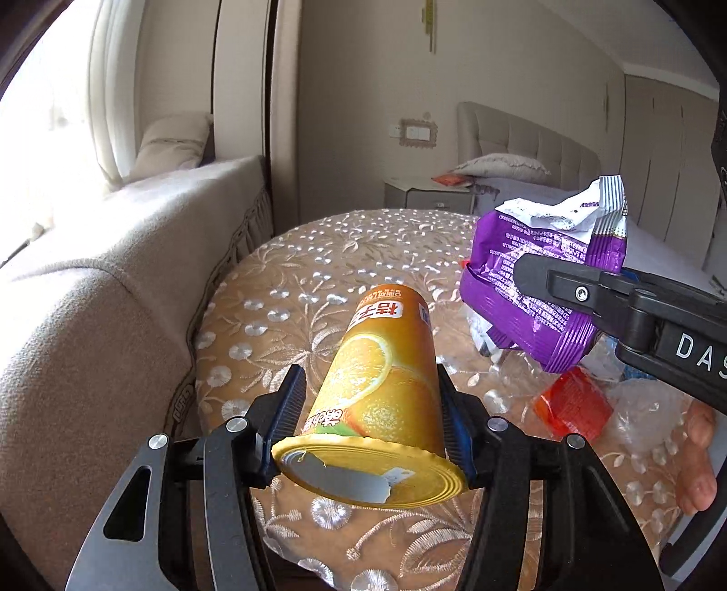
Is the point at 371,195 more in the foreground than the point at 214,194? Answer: No.
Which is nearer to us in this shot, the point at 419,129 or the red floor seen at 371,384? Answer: Not in the image.
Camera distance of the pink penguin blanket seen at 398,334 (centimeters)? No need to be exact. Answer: No pink penguin blanket visible.
